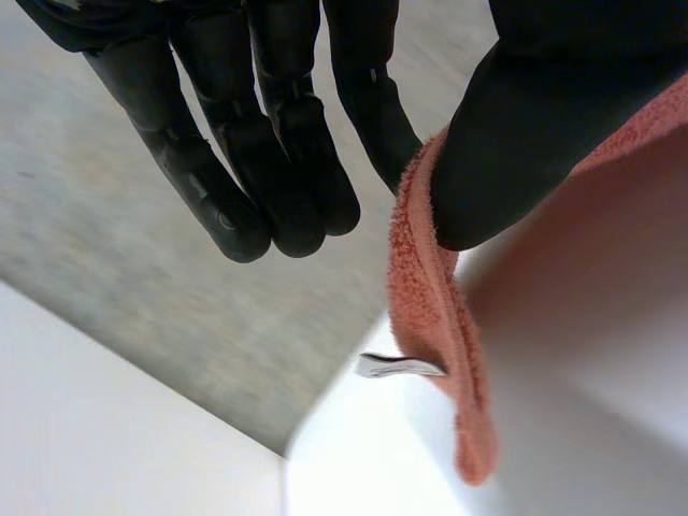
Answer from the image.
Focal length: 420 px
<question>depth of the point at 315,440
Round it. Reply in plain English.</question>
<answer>The camera is 21 inches from the point at 315,440.</answer>
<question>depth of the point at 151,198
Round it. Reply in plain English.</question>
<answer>The camera is 21 inches from the point at 151,198.</answer>
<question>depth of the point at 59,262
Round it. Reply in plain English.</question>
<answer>The camera is 21 inches from the point at 59,262.</answer>
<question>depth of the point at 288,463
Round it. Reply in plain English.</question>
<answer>The camera is 23 inches from the point at 288,463.</answer>
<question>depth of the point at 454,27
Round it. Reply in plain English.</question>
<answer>The camera is 22 inches from the point at 454,27.</answer>
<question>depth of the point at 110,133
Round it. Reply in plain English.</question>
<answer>The camera is 20 inches from the point at 110,133.</answer>
